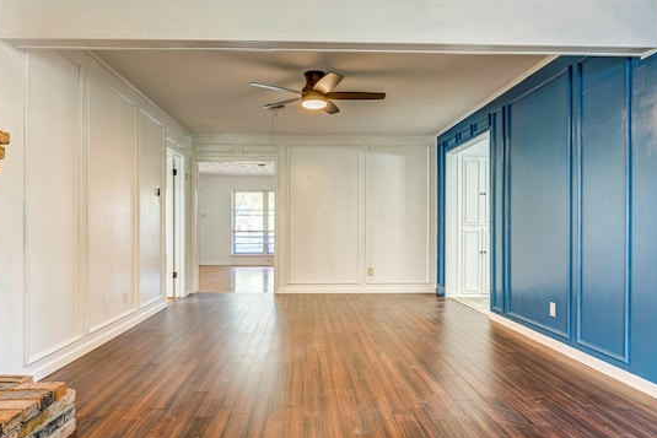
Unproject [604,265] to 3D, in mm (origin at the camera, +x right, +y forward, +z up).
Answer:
(1942, 3053, -325)

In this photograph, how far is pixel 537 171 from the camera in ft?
12.8

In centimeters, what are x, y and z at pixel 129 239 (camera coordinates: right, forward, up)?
(-202, 425, -21)

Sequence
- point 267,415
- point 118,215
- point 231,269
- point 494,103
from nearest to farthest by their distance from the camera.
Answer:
1. point 267,415
2. point 118,215
3. point 494,103
4. point 231,269

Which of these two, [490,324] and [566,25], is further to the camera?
[490,324]

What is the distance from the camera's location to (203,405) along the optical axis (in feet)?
8.16

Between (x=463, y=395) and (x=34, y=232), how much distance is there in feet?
9.61

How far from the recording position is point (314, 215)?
6.73m

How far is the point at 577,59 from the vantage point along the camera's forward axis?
3.23 meters

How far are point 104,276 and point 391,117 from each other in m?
3.83

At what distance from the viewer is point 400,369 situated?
10.3 feet

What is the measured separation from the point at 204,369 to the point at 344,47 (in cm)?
243

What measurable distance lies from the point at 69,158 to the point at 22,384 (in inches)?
68.3

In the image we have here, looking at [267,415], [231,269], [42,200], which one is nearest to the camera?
[267,415]

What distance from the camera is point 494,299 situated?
479cm

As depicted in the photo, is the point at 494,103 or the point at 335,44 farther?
the point at 494,103

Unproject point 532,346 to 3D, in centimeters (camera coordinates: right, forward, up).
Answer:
(175, 375, -110)

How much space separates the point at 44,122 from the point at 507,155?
414 centimetres

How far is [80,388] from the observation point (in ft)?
8.89

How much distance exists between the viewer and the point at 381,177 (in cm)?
677

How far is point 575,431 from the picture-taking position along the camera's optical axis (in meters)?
2.25

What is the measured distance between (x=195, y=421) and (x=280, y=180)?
468cm
